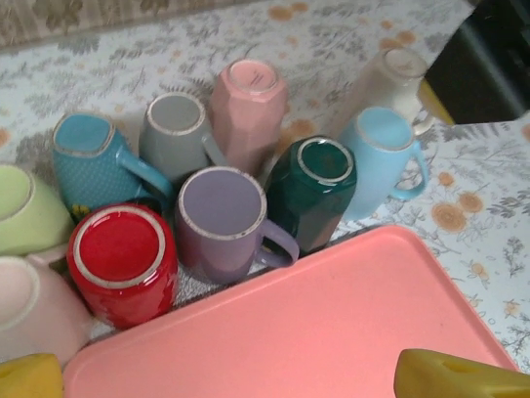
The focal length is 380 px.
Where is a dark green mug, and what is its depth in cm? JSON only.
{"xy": [311, 180], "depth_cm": 30.7}
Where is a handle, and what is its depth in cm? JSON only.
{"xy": [272, 233], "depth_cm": 32.9}
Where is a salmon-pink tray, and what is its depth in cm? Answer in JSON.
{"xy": [270, 371], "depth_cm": 33.6}
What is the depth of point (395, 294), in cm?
38.1
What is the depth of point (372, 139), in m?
0.345
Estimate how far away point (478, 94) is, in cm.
20.8
